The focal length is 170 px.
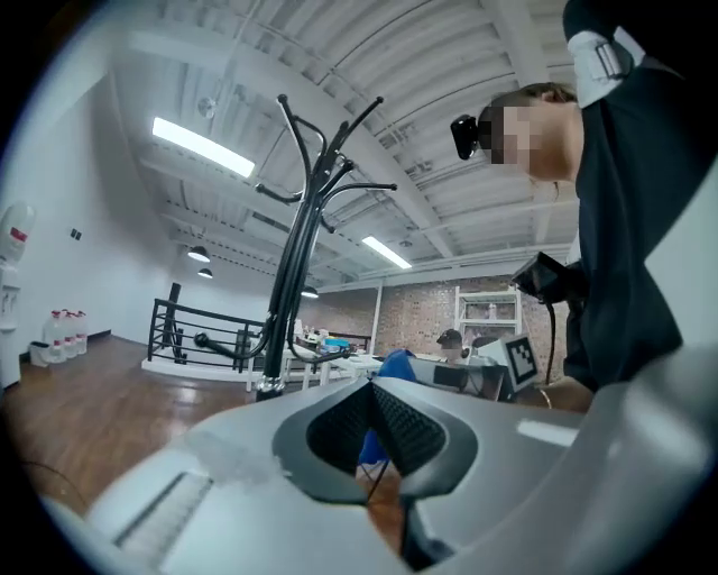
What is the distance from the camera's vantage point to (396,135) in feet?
4.431

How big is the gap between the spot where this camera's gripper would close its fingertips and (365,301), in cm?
467.2

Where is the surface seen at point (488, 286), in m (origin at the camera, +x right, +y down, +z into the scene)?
(2.360, -0.073, 2.795)

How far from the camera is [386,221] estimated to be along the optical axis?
2834mm

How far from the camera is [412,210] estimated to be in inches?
78.26

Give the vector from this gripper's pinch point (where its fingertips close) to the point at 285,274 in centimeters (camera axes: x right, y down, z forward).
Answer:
(-15.3, -8.3, 18.6)

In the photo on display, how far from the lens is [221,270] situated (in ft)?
17.079

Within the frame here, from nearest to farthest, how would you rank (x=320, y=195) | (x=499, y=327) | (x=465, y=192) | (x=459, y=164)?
(x=320, y=195) < (x=459, y=164) < (x=465, y=192) < (x=499, y=327)

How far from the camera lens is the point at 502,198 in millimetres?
1755

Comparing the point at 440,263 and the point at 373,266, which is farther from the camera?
the point at 373,266

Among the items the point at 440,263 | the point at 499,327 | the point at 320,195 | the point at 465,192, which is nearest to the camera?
the point at 320,195

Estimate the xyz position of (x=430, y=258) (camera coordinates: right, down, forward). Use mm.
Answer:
(1593, -768, 3887)

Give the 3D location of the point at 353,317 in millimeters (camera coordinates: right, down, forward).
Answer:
(-291, 773, 4880)

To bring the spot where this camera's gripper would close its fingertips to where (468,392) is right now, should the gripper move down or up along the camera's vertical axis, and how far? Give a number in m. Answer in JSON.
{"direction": "down", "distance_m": 0.062}

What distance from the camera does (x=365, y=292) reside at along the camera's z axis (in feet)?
15.997

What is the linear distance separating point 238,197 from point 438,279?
159.34 inches

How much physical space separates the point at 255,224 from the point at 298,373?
2.925 metres

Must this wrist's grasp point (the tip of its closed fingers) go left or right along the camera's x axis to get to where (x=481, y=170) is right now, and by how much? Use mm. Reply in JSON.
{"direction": "right", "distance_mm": 1359}

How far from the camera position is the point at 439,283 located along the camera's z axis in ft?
11.551

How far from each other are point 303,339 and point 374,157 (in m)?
2.699

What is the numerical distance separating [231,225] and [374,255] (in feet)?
11.920

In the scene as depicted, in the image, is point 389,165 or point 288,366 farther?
point 288,366

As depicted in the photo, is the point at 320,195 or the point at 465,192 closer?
the point at 320,195

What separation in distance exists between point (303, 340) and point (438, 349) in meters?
2.568

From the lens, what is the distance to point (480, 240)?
2.809m

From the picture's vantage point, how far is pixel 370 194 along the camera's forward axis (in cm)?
226.3

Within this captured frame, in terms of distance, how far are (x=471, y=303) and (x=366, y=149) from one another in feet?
9.734
